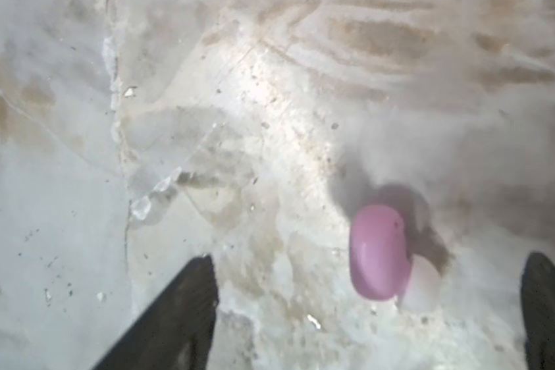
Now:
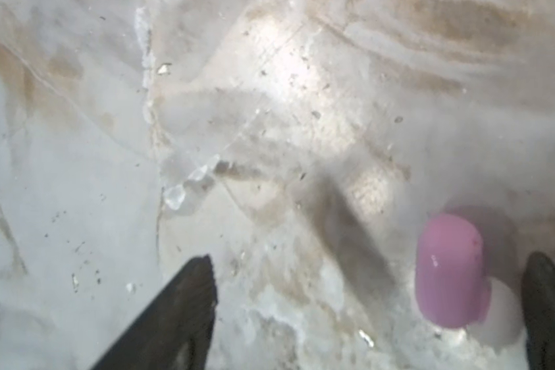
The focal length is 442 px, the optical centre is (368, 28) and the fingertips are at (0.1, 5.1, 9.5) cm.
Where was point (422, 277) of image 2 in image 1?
[358, 261]
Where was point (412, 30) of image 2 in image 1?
[343, 48]
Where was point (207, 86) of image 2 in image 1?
[169, 105]
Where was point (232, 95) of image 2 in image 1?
[191, 112]
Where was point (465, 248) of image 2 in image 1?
[392, 233]
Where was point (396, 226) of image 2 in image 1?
[336, 219]
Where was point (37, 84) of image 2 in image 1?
[10, 112]
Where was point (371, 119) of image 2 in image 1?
[312, 126]
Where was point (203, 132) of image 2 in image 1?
[166, 146]
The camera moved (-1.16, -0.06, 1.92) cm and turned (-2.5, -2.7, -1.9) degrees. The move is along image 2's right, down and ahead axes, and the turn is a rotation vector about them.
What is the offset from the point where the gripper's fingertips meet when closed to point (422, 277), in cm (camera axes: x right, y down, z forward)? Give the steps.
In image 1: (358, 261)
Lens distortion: small
With the camera's turn undone = (358, 261) rotated by (2.5, 2.7, 1.9) degrees = (372, 237)
Parallax in x = 372 − 422 = -50 px
Pixels from centre = 372 − 368 = 4 px
Depth = (focal length × move right − pixels from centre × move ahead) / parallax = (442 × (-1.16) − 4 × 1.92) / (-50) = (-512.72 − 7.68) / (-50) = -520.4 / (-50) = 10.4 cm
Right of the camera ≈ 1.3 cm
Down from the camera ≈ 5.5 cm
Offset = (right, down, depth) − fingertips = (1.3, 5.5, 10.4) − (0.1, 5.1, 9.5) = (1.2, 0.4, 0.9) cm
Between the fingers? maybe
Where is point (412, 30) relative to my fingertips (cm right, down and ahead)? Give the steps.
In image 1: (343, 48)
Lens distortion: small
With the camera's turn undone = (343, 48) rotated by (2.5, 2.7, 1.9) degrees = (364, 28)
Parallax in x = 364 − 412 = -48 px
Pixels from centre = 364 − 368 = -4 px
Depth = (focal length × move right − pixels from centre × move ahead) / parallax = (442 × (-1.16) − (-4) × 1.92) / (-48) = (-512.72 − (-7.68)) / (-48) = -505.04 / (-48) = 10.5 cm
Right of the camera = (x − centre x) × depth / focal length = (412 − 368) × 10.5 / 442 = 1.0 cm
Down from the camera = (y − centre y) × depth / focal length = (30 − 28) × 10.5 / 442 = 0.0 cm
Offset = (right, down, depth) − fingertips = (1.0, 0.0, 10.5) − (0.1, 5.1, 9.5) = (0.9, -5.1, 1.0) cm
Between the fingers? no
